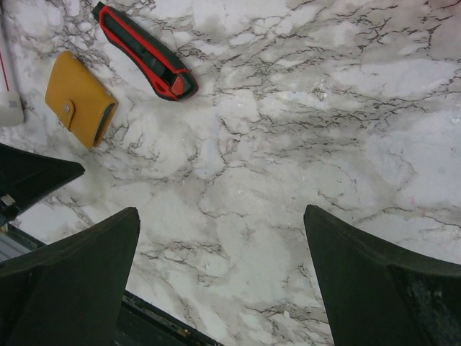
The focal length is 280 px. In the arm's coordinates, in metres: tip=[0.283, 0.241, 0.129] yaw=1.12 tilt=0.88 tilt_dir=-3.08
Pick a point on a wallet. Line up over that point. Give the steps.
Wallet: at (82, 104)
Where the gripper would land: (291, 182)
Offset right in the picture ≈ -0.255 m
Offset up in the picture ≈ 0.081 m
Picture right, in the arm's axes = (cos(yaw), sin(yaw)) = (cos(1.12), sin(1.12)) = (0.436, 0.900)
Picture up, in the arm's axes = (-sin(yaw), cos(yaw)) = (-0.900, 0.436)
Move = offset right × picture right + offset up × picture up = -0.255 × (0.436, 0.900) + 0.081 × (-0.900, 0.436) = (-0.184, -0.194) m
Goal = tip + move = (0.283, 0.241) + (-0.184, -0.194) = (0.099, 0.047) m
Distance to move = √((-0.184)² + (-0.194)²) = 0.267 m
Already lined up (within 0.02 m)? 0.267 ≥ 0.02, so no
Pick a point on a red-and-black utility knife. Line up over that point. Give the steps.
Red-and-black utility knife: at (170, 78)
Where the gripper would land: (291, 182)
Offset right in the picture ≈ -0.115 m
Offset up in the picture ≈ 0.096 m
Picture right, in the arm's axes = (cos(yaw), sin(yaw)) = (cos(1.12), sin(1.12)) = (0.436, 0.900)
Picture up, in the arm's axes = (-sin(yaw), cos(yaw)) = (-0.900, 0.436)
Move = offset right × picture right + offset up × picture up = -0.115 × (0.436, 0.900) + 0.096 × (-0.900, 0.436) = (-0.137, -0.062) m
Goal = tip + move = (0.283, 0.241) + (-0.137, -0.062) = (0.146, 0.179) m
Distance to move = √((-0.137)² + (-0.062)²) = 0.150 m
Already lined up (within 0.02 m)? 0.150 ≥ 0.02, so no
